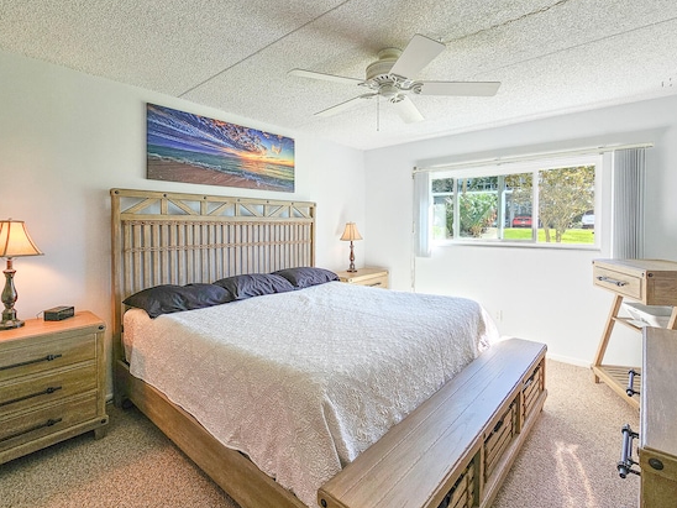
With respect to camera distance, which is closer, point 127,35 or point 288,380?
point 288,380

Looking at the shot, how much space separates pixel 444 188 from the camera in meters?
4.50

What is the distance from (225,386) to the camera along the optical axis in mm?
1679

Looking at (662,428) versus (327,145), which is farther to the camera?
(327,145)

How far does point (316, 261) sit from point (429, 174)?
1.84m

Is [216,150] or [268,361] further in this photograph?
[216,150]

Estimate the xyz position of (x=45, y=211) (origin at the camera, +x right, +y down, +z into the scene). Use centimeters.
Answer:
(-207, -30, 241)

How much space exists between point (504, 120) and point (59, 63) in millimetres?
3957

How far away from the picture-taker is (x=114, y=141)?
2715 millimetres

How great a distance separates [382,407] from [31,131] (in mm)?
2883

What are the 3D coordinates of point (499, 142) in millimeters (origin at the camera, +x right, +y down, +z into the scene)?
(1832, -1263, 3866)

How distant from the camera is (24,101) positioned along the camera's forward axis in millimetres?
2301

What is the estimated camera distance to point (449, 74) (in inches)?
99.4

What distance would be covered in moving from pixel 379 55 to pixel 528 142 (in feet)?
7.71

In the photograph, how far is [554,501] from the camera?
5.83 ft

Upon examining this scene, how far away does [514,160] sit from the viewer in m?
3.73

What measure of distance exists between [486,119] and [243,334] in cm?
326

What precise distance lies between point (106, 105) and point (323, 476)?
2.99 m

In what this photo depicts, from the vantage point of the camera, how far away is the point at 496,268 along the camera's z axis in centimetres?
400

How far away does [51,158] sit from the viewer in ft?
7.95

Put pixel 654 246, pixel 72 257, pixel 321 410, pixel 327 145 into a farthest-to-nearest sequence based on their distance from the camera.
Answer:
pixel 327 145
pixel 654 246
pixel 72 257
pixel 321 410

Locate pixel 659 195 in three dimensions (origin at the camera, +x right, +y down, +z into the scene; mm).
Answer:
(2885, -522, 3066)

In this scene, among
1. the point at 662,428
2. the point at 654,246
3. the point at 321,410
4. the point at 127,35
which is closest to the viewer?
the point at 662,428
